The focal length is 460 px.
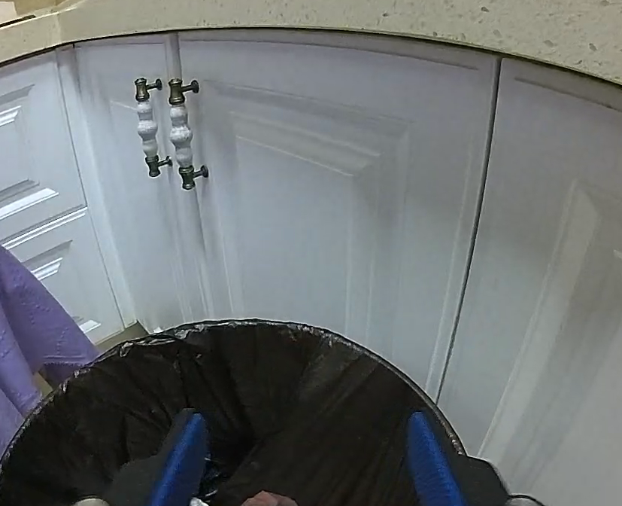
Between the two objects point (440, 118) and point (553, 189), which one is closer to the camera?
point (553, 189)

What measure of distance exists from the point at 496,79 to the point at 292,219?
221mm

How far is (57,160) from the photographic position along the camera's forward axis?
2.452 ft

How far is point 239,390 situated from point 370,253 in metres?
0.140

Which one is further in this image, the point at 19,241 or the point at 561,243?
the point at 19,241

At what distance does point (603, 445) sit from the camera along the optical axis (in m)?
0.228

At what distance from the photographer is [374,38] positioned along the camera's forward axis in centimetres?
25.9

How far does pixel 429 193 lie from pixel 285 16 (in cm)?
14.3

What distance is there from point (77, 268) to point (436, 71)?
831mm

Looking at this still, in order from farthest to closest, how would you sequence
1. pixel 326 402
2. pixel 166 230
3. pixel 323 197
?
pixel 166 230 > pixel 323 197 > pixel 326 402

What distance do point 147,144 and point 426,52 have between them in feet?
1.159

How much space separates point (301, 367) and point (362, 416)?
5.4cm

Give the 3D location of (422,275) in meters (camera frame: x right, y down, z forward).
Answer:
(0.075, 0.015, 0.307)

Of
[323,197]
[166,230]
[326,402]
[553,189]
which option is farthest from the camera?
[166,230]

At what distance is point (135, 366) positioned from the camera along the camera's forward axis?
300 mm

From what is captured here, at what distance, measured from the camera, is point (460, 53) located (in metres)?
0.223

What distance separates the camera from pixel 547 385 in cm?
25.4

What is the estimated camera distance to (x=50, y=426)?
25.1 cm

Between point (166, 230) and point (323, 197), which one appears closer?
point (323, 197)

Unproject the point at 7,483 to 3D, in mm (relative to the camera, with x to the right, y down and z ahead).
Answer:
(-180, 129, 204)

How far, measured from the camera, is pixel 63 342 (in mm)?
563

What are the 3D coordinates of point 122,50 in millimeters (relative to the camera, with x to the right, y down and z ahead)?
(-240, -267, 525)

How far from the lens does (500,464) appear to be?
0.304 metres
